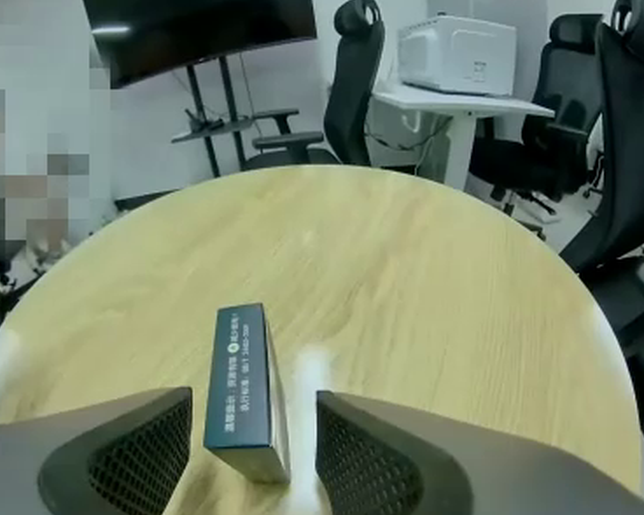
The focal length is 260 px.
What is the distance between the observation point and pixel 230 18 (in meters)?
1.256

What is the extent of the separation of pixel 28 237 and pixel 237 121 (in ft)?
6.482

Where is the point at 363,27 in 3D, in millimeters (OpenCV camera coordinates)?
(233, -965, 954)

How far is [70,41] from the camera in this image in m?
1.306

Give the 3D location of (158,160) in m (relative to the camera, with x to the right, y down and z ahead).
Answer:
(-1.594, -1.015, 2.215)

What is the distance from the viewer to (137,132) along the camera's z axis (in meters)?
2.000

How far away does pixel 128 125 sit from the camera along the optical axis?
6.363 feet

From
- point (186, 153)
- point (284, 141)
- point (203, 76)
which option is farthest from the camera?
point (186, 153)

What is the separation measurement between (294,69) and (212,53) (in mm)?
779

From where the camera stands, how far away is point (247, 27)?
1.301m

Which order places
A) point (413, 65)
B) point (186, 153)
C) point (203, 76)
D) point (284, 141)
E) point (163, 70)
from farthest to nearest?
point (186, 153) → point (203, 76) → point (163, 70) → point (413, 65) → point (284, 141)

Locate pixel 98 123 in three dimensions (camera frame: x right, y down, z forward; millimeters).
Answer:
(-2131, -1408, 1847)

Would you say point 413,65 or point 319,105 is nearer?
point 413,65

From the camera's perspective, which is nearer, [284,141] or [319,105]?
[284,141]

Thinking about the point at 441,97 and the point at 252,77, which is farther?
the point at 252,77

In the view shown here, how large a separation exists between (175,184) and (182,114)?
744 mm

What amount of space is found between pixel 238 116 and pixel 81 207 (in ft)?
5.924

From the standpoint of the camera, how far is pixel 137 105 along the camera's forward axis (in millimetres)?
1858

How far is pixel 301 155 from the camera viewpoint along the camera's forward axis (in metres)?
0.999

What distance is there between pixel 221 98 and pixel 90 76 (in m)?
1.381

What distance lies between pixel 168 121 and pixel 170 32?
0.939 metres

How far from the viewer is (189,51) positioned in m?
1.338

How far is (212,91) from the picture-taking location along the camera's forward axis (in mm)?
1885
